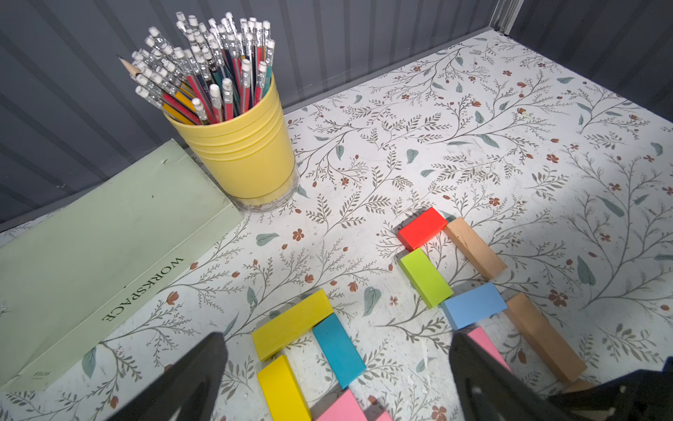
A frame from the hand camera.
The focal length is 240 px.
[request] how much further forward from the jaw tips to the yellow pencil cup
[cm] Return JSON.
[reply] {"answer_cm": 18.2}
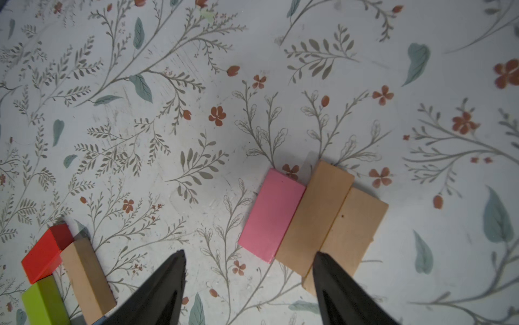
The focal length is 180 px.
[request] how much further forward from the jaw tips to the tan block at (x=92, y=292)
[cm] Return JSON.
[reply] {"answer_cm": 4.0}
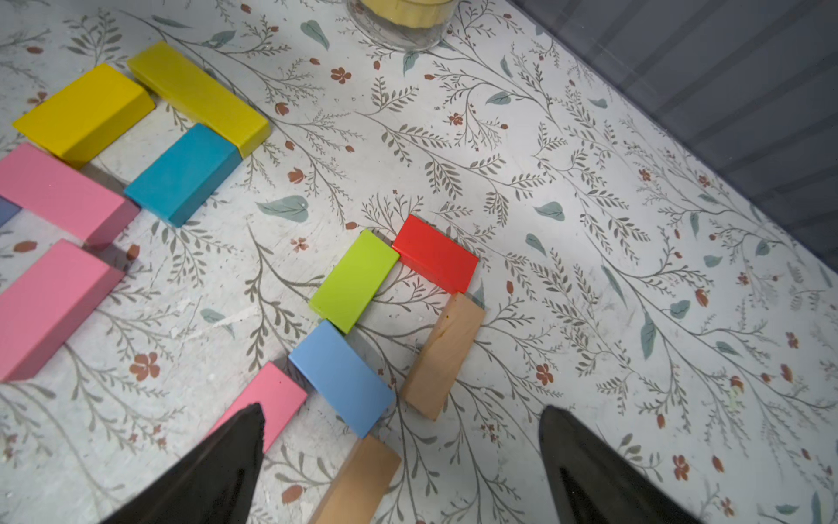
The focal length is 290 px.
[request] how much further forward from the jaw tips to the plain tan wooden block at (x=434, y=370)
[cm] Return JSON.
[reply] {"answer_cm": 7.3}
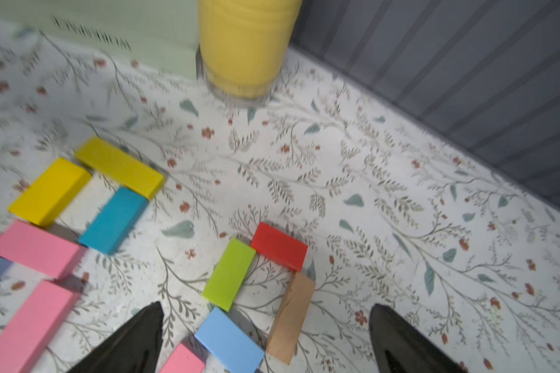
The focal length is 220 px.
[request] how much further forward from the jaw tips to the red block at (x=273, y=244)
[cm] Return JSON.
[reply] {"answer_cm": 12.9}
